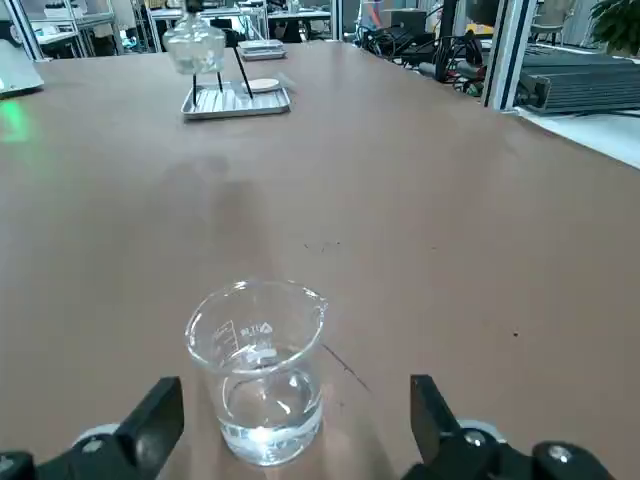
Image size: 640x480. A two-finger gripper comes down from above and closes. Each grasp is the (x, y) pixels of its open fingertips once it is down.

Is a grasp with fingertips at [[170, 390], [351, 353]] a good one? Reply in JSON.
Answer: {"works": true}

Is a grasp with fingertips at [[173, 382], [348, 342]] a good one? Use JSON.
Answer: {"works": true}

